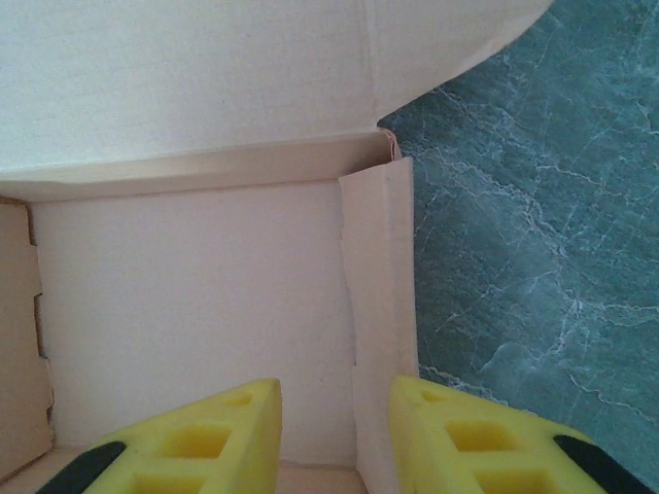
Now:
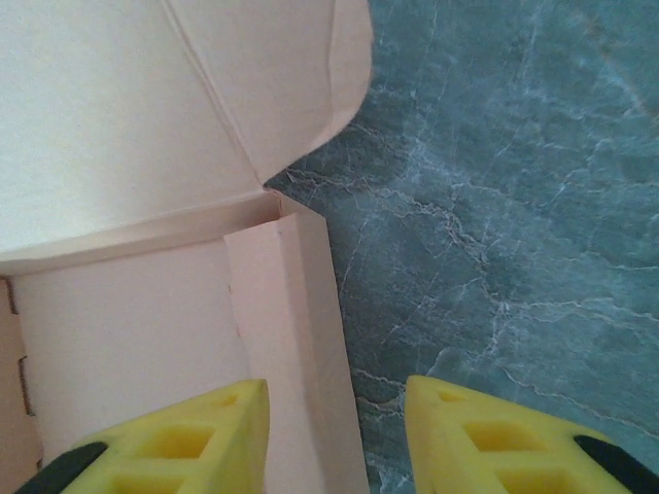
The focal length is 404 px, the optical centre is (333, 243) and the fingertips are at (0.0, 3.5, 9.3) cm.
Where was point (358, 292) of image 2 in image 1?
[418, 274]
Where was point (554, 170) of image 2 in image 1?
[656, 161]
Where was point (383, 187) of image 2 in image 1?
[459, 161]
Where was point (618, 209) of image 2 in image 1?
out of view
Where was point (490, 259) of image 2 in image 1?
[569, 253]
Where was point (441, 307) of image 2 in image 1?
[507, 298]
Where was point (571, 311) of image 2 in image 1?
[651, 317]
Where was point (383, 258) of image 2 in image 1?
[449, 239]
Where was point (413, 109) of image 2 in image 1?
[504, 76]
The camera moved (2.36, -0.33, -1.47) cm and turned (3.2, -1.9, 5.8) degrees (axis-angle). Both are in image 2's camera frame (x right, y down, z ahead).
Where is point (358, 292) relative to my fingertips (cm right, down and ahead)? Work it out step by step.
Same point in image 1: (418, 274)
Lens distortion: small
With the camera's turn undone = (418, 274) rotated by (-3.2, 1.9, -5.8) degrees = (436, 288)
Shift in x = 436 - 358 = 78 px
Pixels from centre = 436 - 333 = 103 px
Depth = (focal length × move right - pixels from centre × move ahead) / shift = (404 × 2.36 - 103 × (-1.47)) / 78 = (953.44 - (-151.41)) / 78 = 1104.85 / 78 = 14.2 cm
Right of the camera = (x - centre x) × depth / focal length = (358 - 333) × 14.2 / 404 = 0.9 cm
Down from the camera = (y - centre y) × depth / focal length = (292 - 243) × 14.2 / 404 = 1.7 cm
Offset = (right, down, depth) - fingertips = (0.9, 1.7, 14.2) - (0.0, 3.5, 9.3) = (0.9, -1.8, 4.9) cm
If I closed now, would that point be between the fingertips? no
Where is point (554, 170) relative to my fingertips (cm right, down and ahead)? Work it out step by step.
Same point in image 1: (656, 161)
Lens distortion: small
With the camera's turn undone = (656, 161) rotated by (-3.2, 1.9, -5.8) degrees = (665, 149)
Shift in x = 665 - 554 = 111 px
Pixels from centre = 665 - 333 = 332 px
Depth = (focal length × move right - pixels from centre × move ahead) / shift = (404 × 2.36 - 332 × (-1.47)) / 111 = (953.44 - (-488.04)) / 111 = 1441.48 / 111 = 13.0 cm
Right of the camera = (x - centre x) × depth / focal length = (554 - 333) × 13.0 / 404 = 7.1 cm
Down from the camera = (y - centre y) × depth / focal length = (170 - 243) × 13.0 / 404 = -2.3 cm
Offset = (right, down, depth) - fingertips = (7.1, -2.3, 13.0) - (0.0, 3.5, 9.3) = (7.1, -5.8, 3.7) cm
If I closed now, would that point be between the fingertips? no
